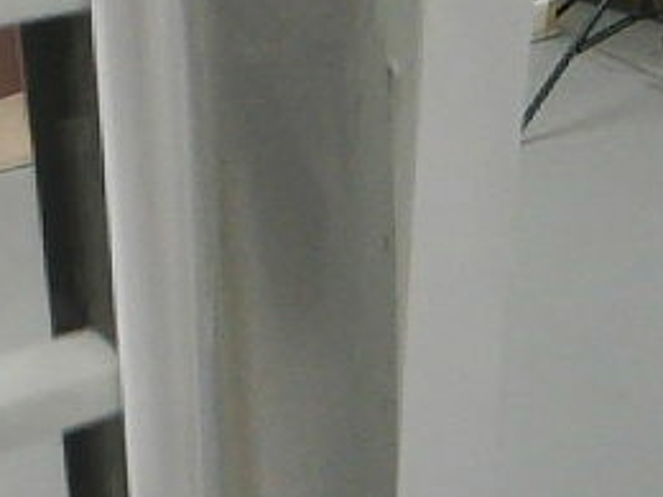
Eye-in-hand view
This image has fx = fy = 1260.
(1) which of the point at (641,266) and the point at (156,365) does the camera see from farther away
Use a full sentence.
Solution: Of the point at (641,266) and the point at (156,365), the one with the larger depth is the point at (641,266).
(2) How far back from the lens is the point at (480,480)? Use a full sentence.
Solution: From where the picture was taken, the point at (480,480) is about 265 mm away.
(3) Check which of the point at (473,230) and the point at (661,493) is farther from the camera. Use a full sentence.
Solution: Ranking the point at (473,230) and the point at (661,493) by depth, the farther comes out as the point at (661,493).
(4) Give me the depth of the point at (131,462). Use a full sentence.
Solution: Looking through the camera, the point at (131,462) is about 198 mm away.
